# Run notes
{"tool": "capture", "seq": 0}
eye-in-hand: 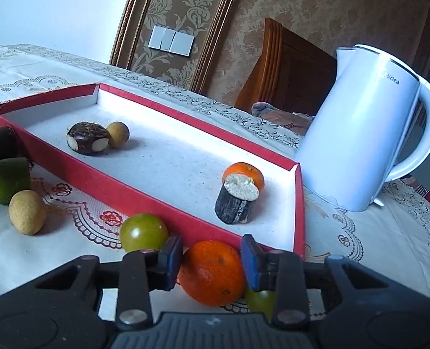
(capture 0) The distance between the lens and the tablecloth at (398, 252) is 29.2 cm.
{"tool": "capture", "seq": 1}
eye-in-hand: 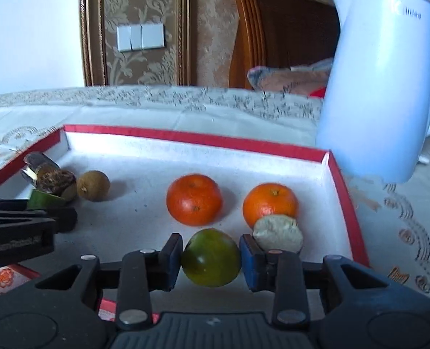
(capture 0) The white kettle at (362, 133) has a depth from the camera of 32.8 cm.
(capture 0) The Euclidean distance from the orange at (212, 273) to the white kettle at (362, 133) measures 30.3 cm.
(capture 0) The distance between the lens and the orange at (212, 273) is 12.8 cm.
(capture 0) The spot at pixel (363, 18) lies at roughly 140.1 cm from the camera.
